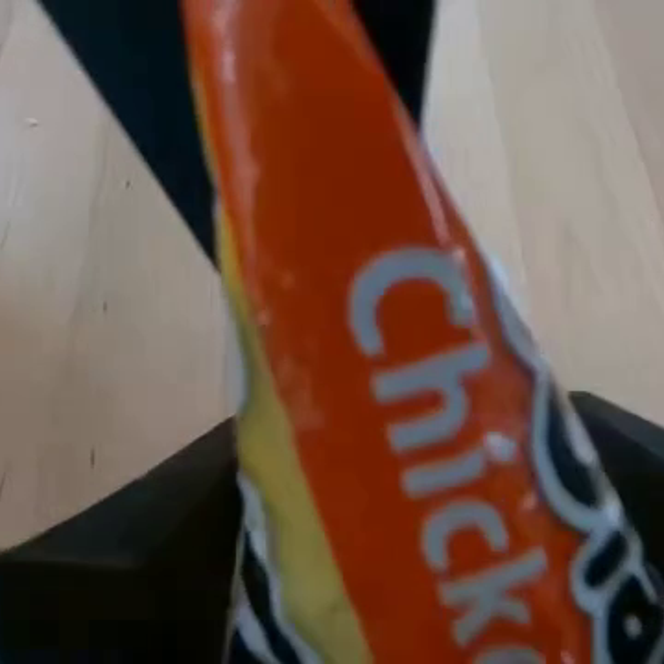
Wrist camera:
Operator: How far off is the crinkly orange-and-yellow plastic noodle packet at (391,369) from the hand's fingertips? In inches, please.
Robot: 2
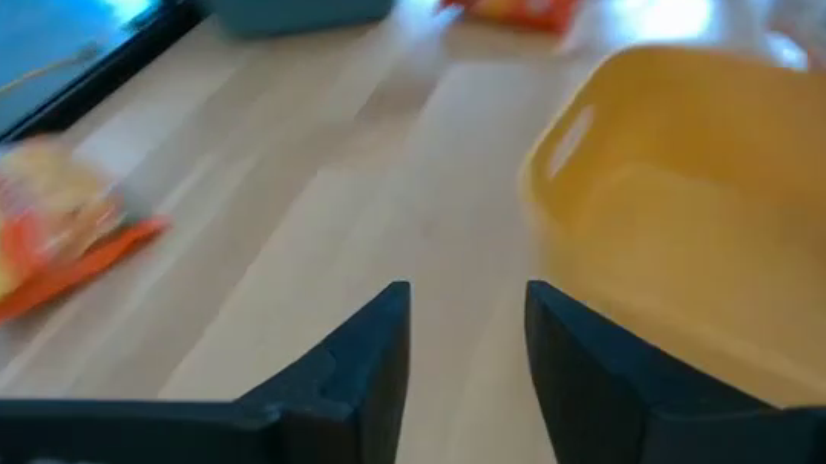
Operator: How far off is the yellow bin at (722,224) from the hand's fingertips? In inches, please.
Robot: 9
